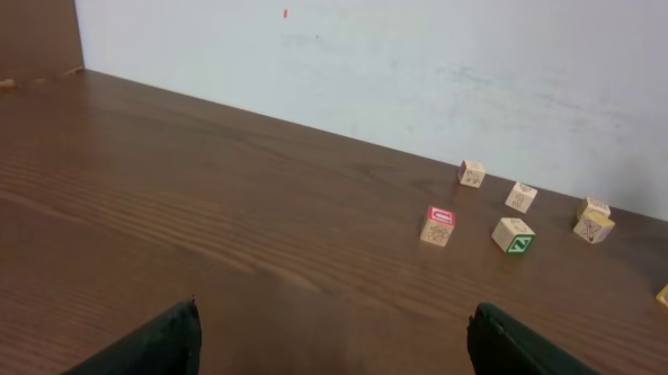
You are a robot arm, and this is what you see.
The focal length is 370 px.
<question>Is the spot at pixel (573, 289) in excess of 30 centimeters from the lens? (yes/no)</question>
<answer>Yes.</answer>
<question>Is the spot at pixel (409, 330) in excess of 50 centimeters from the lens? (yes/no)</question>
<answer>No.</answer>
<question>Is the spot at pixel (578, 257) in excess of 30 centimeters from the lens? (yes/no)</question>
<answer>Yes.</answer>
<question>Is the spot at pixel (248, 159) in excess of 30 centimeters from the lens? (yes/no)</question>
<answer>Yes.</answer>
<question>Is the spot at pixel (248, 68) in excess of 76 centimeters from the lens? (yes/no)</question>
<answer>No.</answer>
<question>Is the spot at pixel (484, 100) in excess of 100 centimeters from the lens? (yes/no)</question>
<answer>No.</answer>
